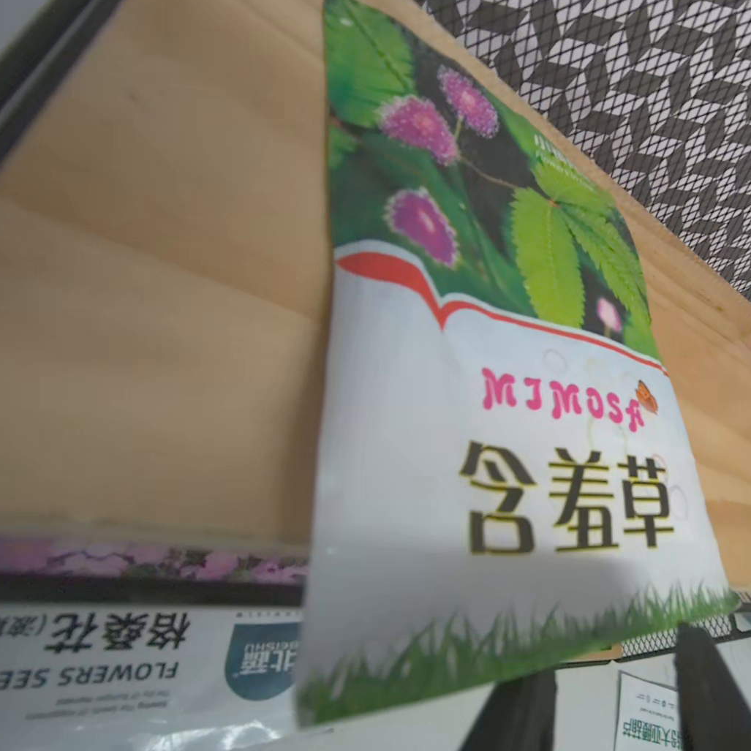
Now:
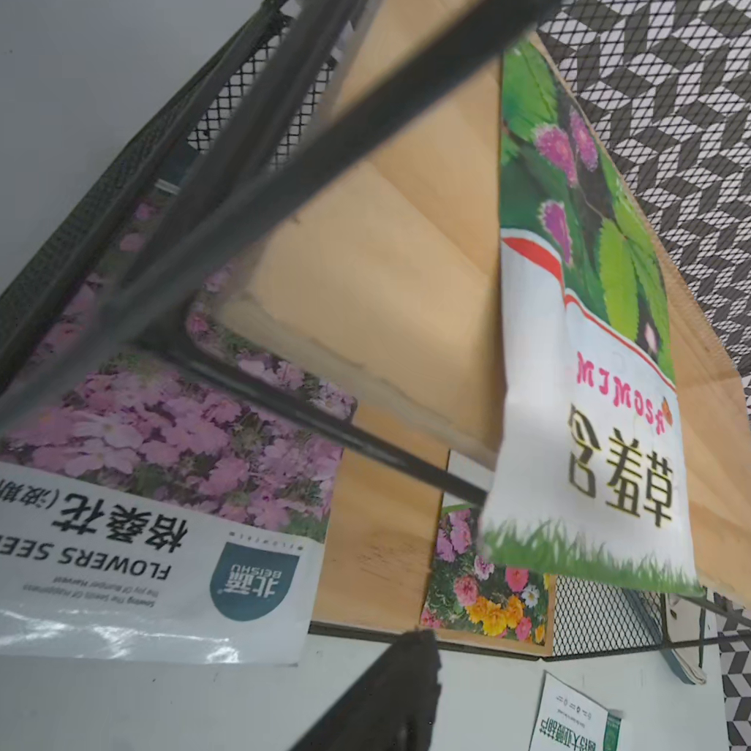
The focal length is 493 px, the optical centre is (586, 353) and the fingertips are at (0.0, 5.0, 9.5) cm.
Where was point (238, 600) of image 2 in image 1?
[257, 680]
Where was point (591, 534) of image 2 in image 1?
[528, 605]
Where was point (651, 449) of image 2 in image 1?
[625, 454]
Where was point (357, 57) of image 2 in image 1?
[56, 93]
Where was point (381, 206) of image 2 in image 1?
[98, 279]
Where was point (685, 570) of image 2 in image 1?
[708, 585]
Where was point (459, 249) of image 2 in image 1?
[256, 295]
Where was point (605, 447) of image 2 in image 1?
[544, 478]
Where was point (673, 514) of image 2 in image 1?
[675, 522]
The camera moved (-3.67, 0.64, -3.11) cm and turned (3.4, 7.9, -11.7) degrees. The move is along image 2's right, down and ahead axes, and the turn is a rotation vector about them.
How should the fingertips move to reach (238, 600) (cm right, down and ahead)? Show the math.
Match in image 1: (257, 680)
Lens distortion: small
Without the rotation = (257, 680) rotated by (-3.4, -7.9, 11.7) degrees = (54, 674)
Disparity in x = 54 - 238 = -184 px
Pixels from centre = 54 - 586 = -532 px
Depth = (focal length * move right - pixels from centre * move ahead) / disparity = (493 * (-3.67) - (-532) * (-3.11)) / (-184) = (-1809.31 - 1654.52) / (-184) = -3463.83 / (-184) = 18.8 cm
Right of the camera: about -13.4 cm
Down from the camera: about 8.8 cm
From the fingertips = (right, down, depth) - fingertips = (-13.4, 8.8, 18.8) - (0.0, 5.0, 9.5) = (-13.4, 3.8, 9.3) cm
Would closing now pinch that exact spot? no
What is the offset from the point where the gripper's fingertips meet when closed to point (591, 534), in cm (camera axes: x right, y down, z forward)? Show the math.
Match in image 1: (528, 605)
Lens distortion: small
Without the rotation = (528, 605) rotated by (-3.4, -7.9, 11.7) degrees = (398, 627)
Disparity in x = 398 - 591 = -193 px
Pixels from centre = 398 - 586 = -188 px
Depth = (focal length * move right - pixels from centre * move ahead) / disparity = (493 * (-3.67) - (-188) * (-3.11)) / (-193) = (-1809.31 - 584.68) / (-193) = -2393.99 / (-193) = 12.4 cm
Right of the camera: about 0.1 cm
Down from the camera: about 4.3 cm
From the fingertips = (right, down, depth) - fingertips = (0.1, 4.3, 12.4) - (0.0, 5.0, 9.5) = (0.1, -0.7, 2.9) cm
Would closing now pinch that exact spot? no
